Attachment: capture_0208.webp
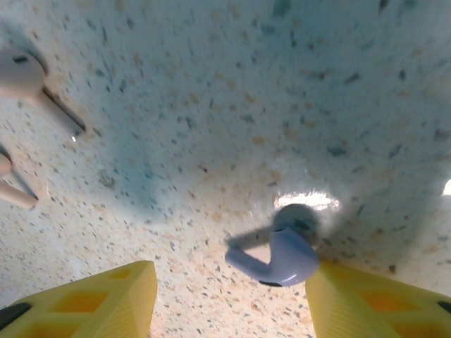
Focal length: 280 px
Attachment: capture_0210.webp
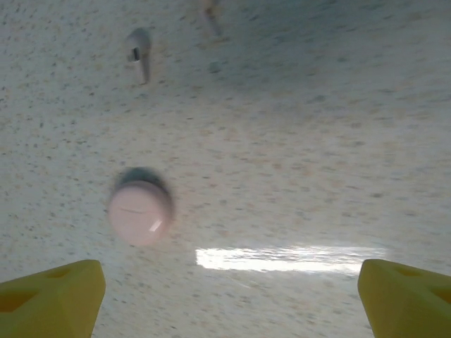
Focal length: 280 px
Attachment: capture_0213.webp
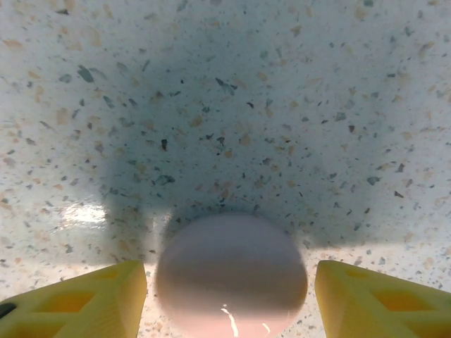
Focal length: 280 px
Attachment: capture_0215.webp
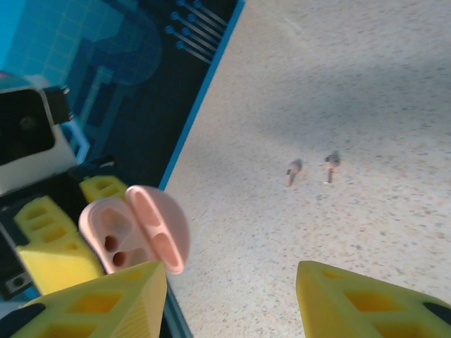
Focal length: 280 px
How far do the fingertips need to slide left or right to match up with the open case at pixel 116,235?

5.3 cm left

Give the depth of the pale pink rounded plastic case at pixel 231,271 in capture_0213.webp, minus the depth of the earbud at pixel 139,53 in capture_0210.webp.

-10.2 cm

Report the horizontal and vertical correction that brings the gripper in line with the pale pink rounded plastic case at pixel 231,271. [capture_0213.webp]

0.0 cm right, 0.8 cm up

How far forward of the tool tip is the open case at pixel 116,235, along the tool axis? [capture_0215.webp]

approximately 3.4 cm

